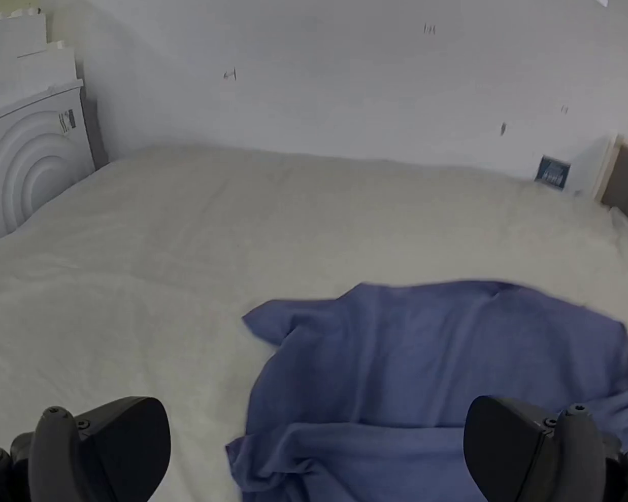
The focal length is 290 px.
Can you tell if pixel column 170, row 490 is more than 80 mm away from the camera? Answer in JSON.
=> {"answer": true}
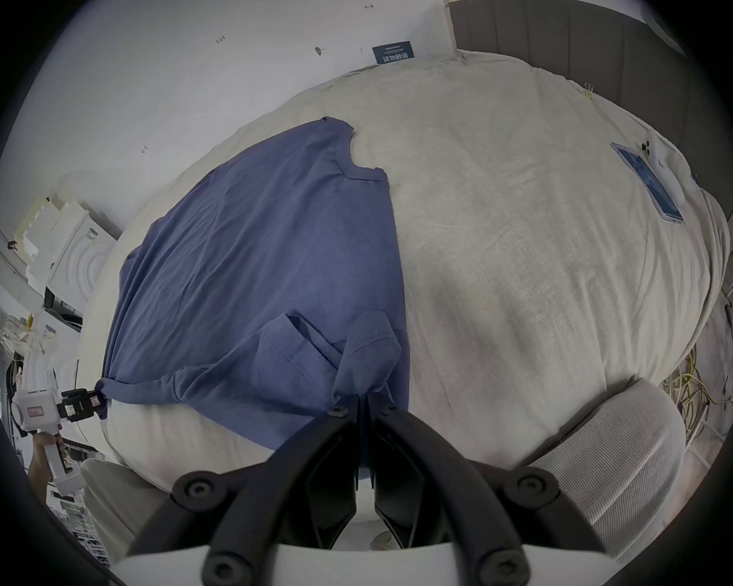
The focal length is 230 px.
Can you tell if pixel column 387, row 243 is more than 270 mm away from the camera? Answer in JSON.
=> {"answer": false}
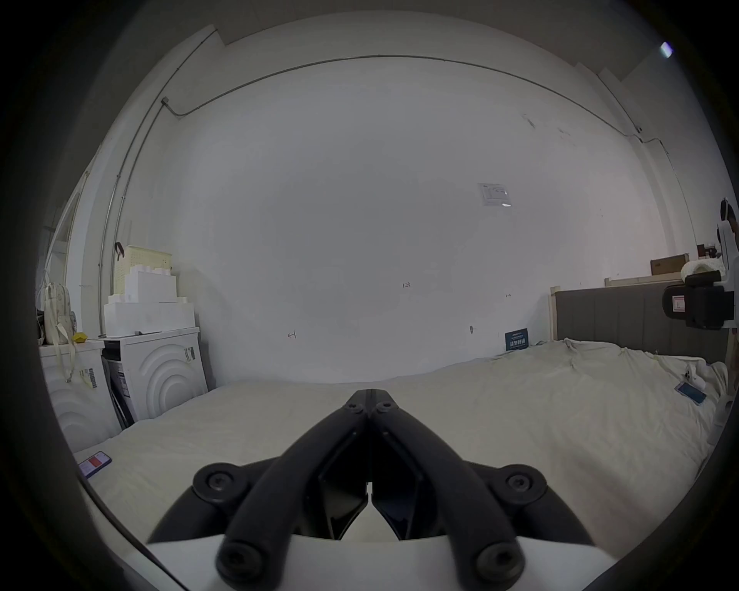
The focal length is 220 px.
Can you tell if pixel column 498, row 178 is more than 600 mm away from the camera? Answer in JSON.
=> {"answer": true}
